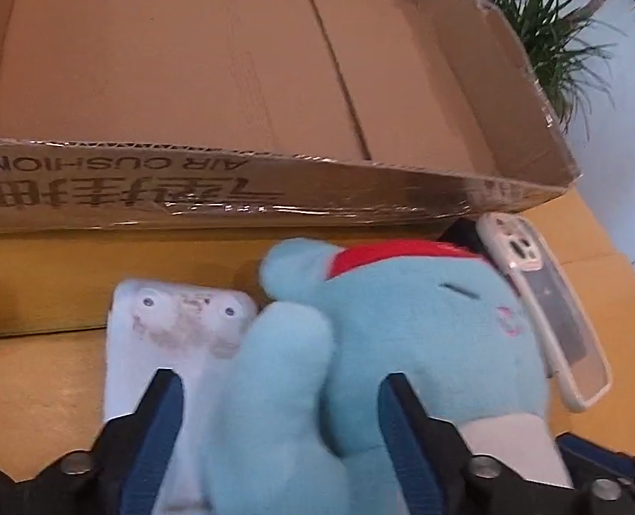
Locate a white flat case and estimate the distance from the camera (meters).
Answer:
(160, 341), 0.167 meters

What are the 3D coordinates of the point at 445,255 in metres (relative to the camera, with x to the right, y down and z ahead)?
(0.050, -0.001, 0.165)

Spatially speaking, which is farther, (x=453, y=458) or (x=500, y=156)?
(x=500, y=156)

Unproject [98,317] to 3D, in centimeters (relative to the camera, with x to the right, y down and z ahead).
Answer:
(-9.8, 2.7, 17.6)

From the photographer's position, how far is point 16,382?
5.50 inches

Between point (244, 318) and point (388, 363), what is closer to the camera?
point (388, 363)

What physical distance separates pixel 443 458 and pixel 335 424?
2.48 inches

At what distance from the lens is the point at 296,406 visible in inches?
5.23

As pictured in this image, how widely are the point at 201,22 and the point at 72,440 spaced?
0.836 ft

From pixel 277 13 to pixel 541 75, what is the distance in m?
1.331

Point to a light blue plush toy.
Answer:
(386, 341)

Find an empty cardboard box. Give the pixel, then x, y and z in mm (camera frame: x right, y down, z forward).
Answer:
(203, 24), at (-72, -155, 250)

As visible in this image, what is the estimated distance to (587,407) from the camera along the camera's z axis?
0.691 ft

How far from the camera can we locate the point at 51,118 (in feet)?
0.581

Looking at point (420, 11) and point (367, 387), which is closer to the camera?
point (367, 387)

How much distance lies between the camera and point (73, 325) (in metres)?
0.168

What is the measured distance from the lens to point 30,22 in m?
0.185

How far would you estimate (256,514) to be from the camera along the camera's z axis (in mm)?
115

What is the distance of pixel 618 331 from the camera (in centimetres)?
40.1
